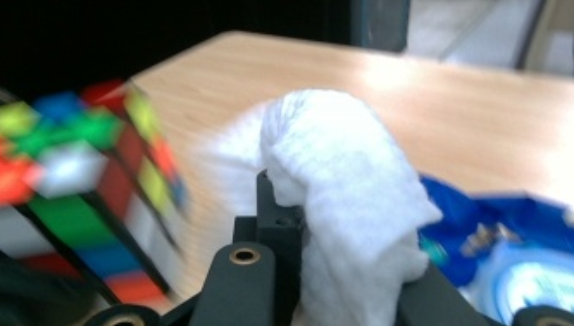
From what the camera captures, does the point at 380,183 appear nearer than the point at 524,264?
Yes

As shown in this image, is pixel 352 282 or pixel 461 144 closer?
pixel 352 282

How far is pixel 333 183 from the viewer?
0.071 metres

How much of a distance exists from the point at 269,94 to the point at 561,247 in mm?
322

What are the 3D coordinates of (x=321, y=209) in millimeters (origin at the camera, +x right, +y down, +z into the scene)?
(6, 9, 69)

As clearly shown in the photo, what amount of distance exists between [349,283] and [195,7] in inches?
54.93

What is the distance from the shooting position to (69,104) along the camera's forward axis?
0.125 metres

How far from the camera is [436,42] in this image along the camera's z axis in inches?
87.39

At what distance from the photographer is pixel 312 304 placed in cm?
7.6

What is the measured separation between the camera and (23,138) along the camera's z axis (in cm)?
11.3

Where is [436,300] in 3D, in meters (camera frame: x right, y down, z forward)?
(0.024, 0.022, 0.061)

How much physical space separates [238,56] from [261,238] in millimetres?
515

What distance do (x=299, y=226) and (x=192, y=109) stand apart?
38.4 centimetres

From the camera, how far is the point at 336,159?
74 millimetres

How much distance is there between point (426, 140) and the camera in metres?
0.343

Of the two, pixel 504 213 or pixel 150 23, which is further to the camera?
pixel 150 23

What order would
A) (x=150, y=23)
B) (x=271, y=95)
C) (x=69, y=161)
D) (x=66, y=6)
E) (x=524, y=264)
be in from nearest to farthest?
(x=69, y=161)
(x=524, y=264)
(x=271, y=95)
(x=66, y=6)
(x=150, y=23)

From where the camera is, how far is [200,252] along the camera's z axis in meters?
0.259

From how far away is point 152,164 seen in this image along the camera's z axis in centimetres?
13.6

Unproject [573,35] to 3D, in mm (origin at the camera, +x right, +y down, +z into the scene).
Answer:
(950, -424, 1302)

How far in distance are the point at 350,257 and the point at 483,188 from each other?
0.262m

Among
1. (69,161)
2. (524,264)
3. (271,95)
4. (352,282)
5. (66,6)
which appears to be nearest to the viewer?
(352,282)

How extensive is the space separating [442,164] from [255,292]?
287mm
